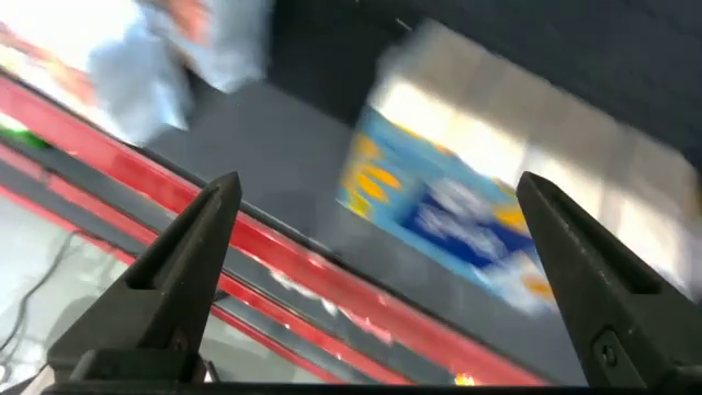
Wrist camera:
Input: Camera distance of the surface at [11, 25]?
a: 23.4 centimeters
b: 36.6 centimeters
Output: a
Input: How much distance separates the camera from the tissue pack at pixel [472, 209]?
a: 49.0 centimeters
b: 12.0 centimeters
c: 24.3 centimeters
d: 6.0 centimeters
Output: c
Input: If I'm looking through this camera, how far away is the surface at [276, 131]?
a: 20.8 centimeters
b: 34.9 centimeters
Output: b
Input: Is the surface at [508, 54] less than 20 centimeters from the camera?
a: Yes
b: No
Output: b
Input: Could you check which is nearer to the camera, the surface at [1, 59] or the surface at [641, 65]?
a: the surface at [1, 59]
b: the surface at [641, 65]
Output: a
